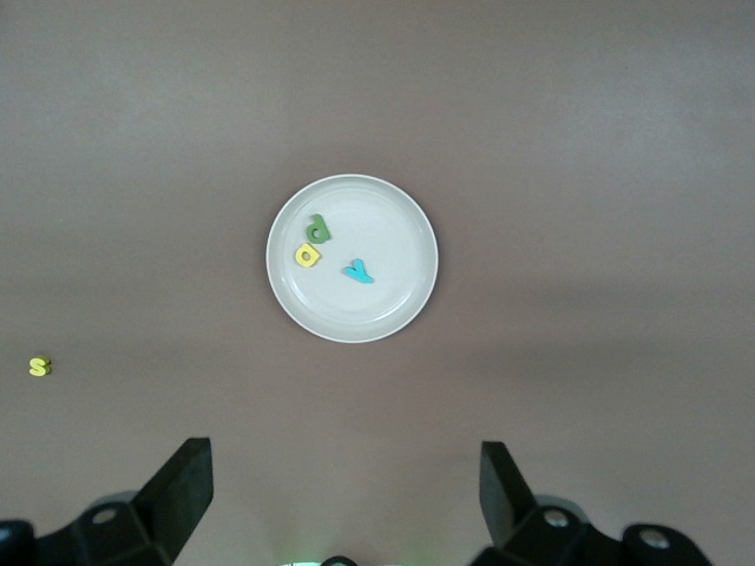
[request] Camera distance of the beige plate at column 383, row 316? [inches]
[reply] That's 21.9 inches.
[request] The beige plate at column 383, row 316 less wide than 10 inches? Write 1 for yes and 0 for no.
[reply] 1
